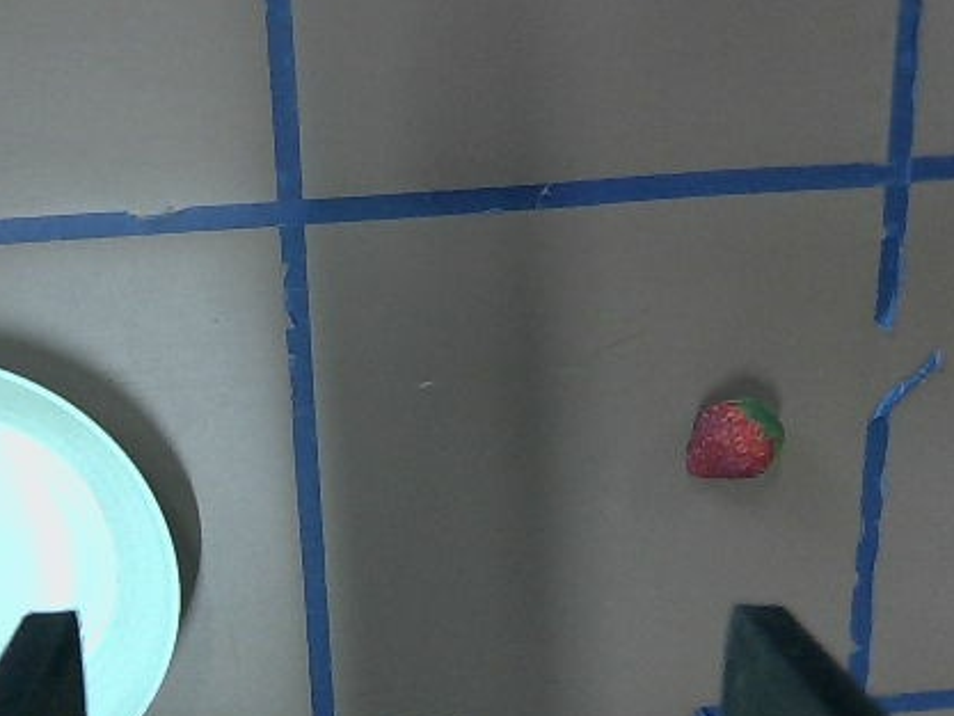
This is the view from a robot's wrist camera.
(1) Hey, is the red strawberry within 0.1 m of your fingertips right now? Answer in JSON.
Solution: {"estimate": false}
